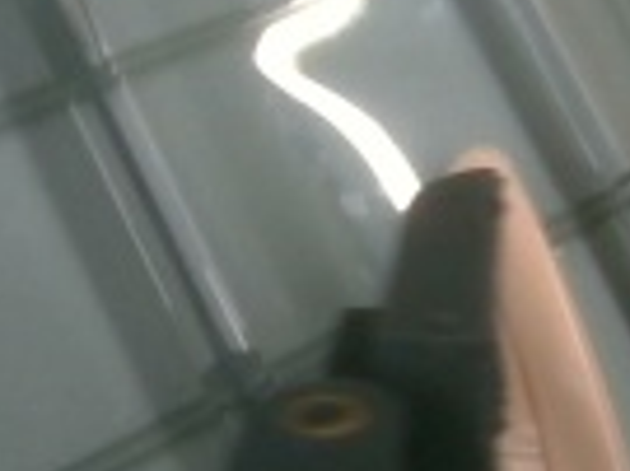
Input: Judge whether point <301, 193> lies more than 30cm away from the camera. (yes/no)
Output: No
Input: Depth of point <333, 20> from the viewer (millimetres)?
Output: 152mm
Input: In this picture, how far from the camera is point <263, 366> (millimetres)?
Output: 143mm
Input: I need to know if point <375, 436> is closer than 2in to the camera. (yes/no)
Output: No
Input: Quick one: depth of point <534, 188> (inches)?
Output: 5.9in
